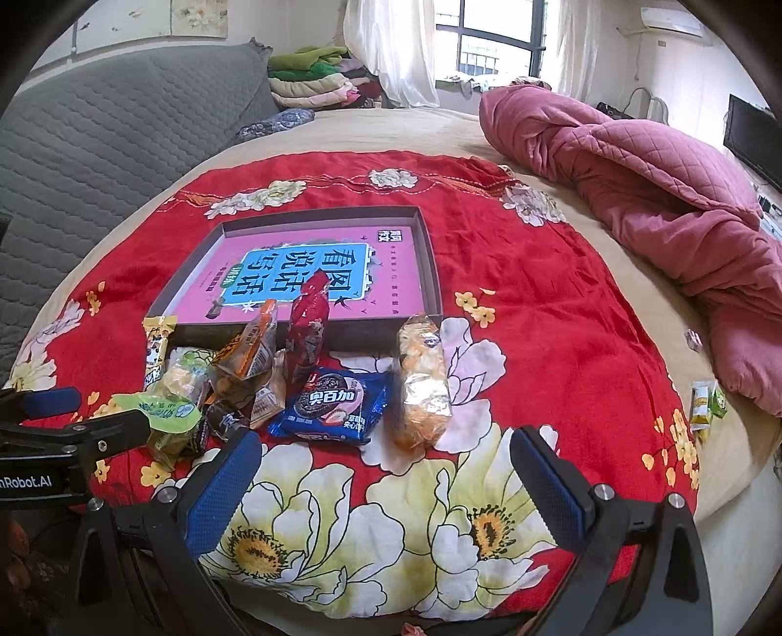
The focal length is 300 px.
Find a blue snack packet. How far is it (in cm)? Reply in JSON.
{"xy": [340, 405], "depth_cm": 19.7}
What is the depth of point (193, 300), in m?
0.299
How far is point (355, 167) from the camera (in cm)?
56.3
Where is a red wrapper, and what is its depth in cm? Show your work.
Position in the image: (311, 307)
Edges: (289, 324), (324, 330)
Apparent size = √((324 - 289)² + (330 - 324)²) = 36 px
Physical size ≈ 2.1 cm
Depth = focal length × physical size / apparent size = 300 × 2.1 / 36 = 17.5 cm
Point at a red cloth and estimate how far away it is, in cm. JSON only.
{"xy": [585, 370], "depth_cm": 23.5}
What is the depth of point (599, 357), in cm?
24.8
